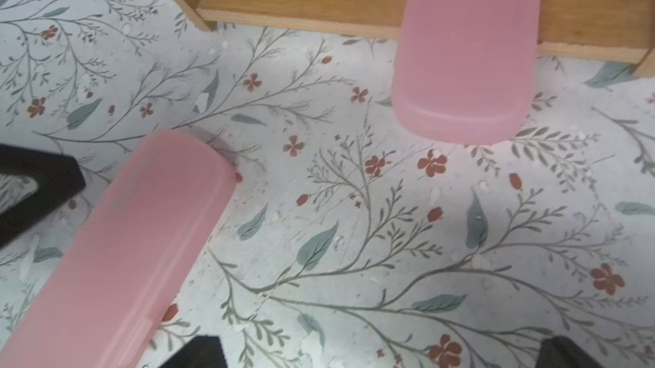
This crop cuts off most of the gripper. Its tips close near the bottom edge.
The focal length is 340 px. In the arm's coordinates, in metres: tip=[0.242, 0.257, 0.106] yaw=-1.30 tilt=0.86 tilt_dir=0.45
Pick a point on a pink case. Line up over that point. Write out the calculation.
Pink case: pixel (65, 363)
Going straight down, the gripper lands at: (418, 338)
Offset right in the picture ~ -0.200 m
Offset up in the picture ~ -0.015 m
Picture right, in the arm's axes = (cos(yaw), sin(yaw)) = (cos(-1.30), sin(-1.30)) = (0.267, -0.964)
Picture up, in the arm's axes = (-sin(yaw), cos(yaw)) = (0.964, 0.267)
Move = offset right * picture right + offset up * picture up = -0.200 * (0.267, -0.964) + (-0.015) * (0.964, 0.267) = (-0.068, 0.189) m
Target = tip + move = (0.242, 0.257) + (-0.068, 0.189) = (0.174, 0.446) m
Distance to move = sqrt((-0.068)**2 + 0.189**2) = 0.201 m
Lined up already (within 0.02 m)? 0.201 >= 0.02, so no
